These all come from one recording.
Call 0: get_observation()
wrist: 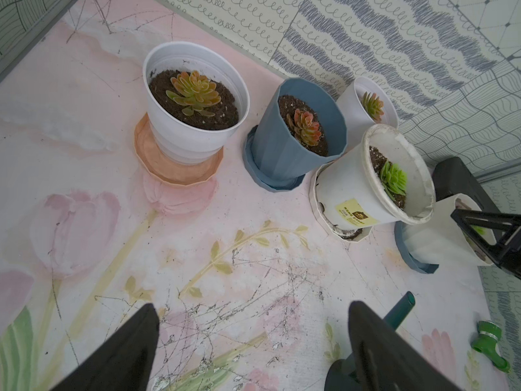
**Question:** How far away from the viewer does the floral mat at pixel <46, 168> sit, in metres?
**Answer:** 0.264 m

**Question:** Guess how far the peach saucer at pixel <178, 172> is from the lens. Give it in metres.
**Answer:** 0.337 m

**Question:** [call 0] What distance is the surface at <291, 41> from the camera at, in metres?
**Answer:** 0.493 m

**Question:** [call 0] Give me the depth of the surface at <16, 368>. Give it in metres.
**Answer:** 0.208 m

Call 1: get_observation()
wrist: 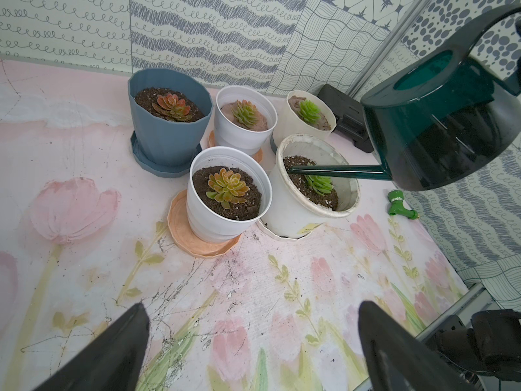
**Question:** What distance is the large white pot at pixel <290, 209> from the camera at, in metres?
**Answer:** 0.370 m

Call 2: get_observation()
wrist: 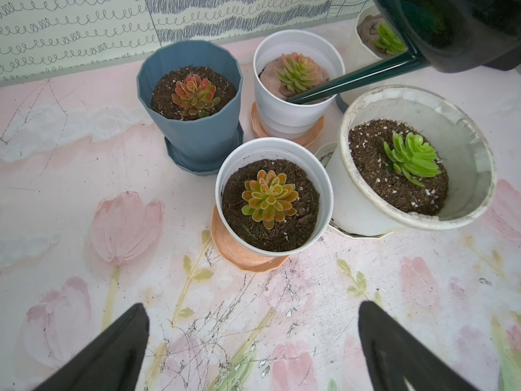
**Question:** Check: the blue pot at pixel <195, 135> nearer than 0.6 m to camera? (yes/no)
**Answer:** yes

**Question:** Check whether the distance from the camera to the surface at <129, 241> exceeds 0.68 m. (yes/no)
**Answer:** no

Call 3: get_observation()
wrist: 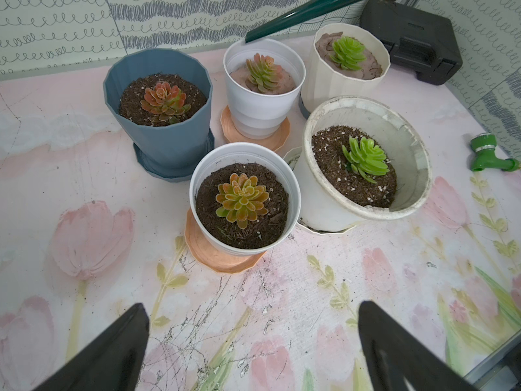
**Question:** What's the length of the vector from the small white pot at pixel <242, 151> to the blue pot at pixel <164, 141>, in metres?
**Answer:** 0.102 m

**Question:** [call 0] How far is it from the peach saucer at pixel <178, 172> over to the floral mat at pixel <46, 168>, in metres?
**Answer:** 0.158 m

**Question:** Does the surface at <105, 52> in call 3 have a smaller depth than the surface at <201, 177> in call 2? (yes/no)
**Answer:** no

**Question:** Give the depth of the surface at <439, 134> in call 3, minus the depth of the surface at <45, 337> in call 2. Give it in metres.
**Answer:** 0.239 m

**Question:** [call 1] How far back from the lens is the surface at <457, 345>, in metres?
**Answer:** 0.432 m

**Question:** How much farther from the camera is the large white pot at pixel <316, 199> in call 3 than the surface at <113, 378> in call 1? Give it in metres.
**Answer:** 0.207 m

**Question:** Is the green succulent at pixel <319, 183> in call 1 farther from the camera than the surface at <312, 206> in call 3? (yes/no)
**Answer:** yes

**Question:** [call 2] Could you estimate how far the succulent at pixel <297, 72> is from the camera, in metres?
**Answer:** 0.305 m

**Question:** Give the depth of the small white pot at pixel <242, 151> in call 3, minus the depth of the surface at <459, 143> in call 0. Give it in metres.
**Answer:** -0.388 m

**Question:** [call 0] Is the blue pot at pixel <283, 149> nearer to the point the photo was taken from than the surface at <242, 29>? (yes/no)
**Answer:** yes

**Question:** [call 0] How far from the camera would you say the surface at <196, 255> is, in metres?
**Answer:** 0.315 m

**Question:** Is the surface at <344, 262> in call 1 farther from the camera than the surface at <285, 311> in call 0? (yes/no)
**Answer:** yes

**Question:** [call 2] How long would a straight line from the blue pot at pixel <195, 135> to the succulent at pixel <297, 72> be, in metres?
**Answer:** 0.164 m

